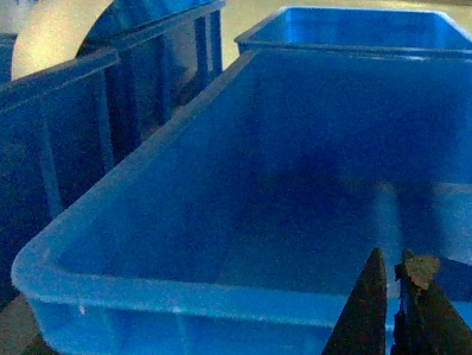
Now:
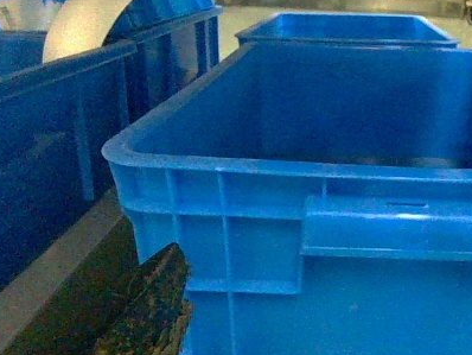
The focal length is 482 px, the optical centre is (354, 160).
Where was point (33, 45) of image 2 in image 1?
[4, 52]
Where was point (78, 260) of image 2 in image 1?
[32, 334]
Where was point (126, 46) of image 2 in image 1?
[105, 57]
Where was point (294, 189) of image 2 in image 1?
[290, 332]
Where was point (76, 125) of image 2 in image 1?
[42, 154]
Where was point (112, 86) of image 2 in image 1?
[89, 102]
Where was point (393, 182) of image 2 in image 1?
hidden
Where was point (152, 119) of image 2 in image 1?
[105, 191]
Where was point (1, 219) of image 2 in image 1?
out of view
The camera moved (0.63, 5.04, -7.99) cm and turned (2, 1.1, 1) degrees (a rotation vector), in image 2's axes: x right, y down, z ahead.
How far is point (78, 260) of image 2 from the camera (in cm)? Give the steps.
In image 1: (32, 334)
Lens distortion: small
Corrected for the turn = (32, 334) rotated by (-2, -1.1, -1) degrees = (17, 362)
Parallax in y = 362 − 260 = 102 px
Pixels from centre = 362 − 160 = 202 px
Depth = (focal length × move down − pixels from centre × move ahead) / parallax = (482 × 5.04 − 202 × (-7.99)) / 102 = (2429.28 − (-1613.98)) / 102 = 4043.26 / 102 = 39.6 cm
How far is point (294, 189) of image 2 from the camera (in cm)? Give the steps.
In image 1: (290, 332)
Lens distortion: small
Corrected for the turn = (290, 332) rotated by (-2, -1.1, -1) degrees = (283, 353)
Parallax in y = 353 − 189 = 164 px
Pixels from centre = 353 − 160 = 193 px
Depth = (focal length × move down − pixels from centre × move ahead) / parallax = (482 × 5.04 − 193 × (-7.99)) / 164 = (2429.28 − (-1542.07)) / 164 = 3971.35 / 164 = 24.2 cm
